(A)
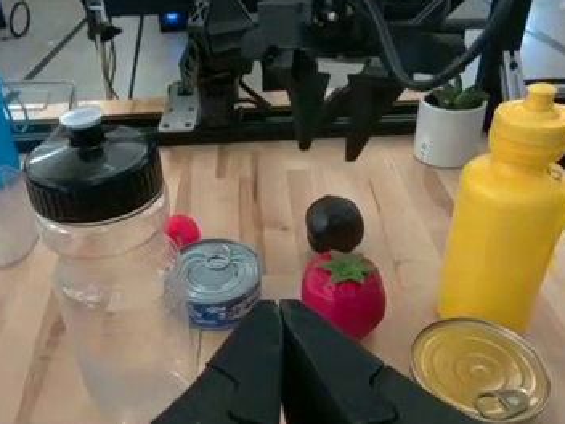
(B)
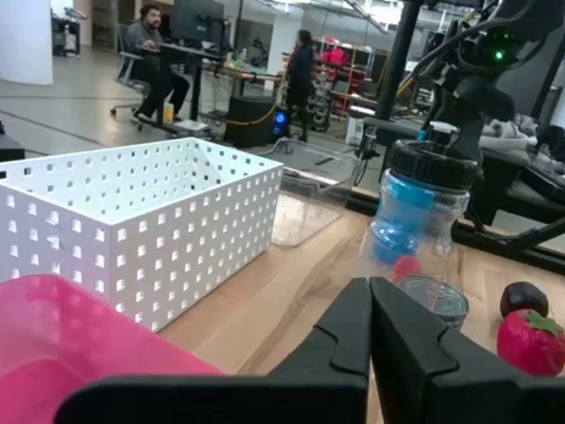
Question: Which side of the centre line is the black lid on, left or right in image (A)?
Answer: Left

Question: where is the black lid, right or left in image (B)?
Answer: Right

